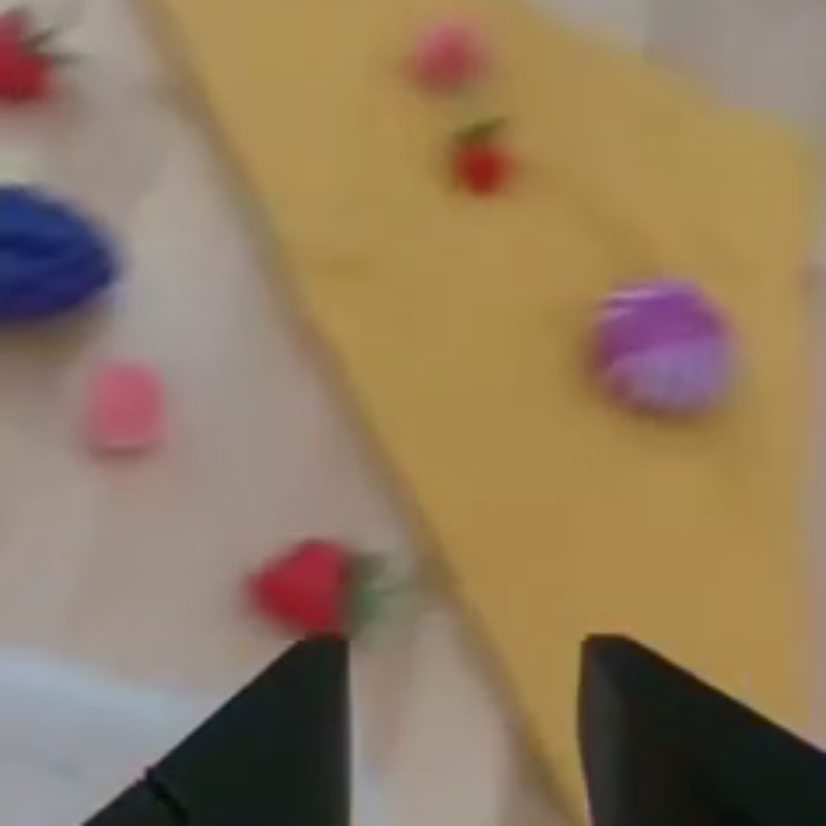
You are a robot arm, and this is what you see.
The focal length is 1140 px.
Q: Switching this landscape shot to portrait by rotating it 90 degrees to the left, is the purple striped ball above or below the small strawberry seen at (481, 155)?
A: above
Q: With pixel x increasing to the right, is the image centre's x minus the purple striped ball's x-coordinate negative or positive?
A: negative
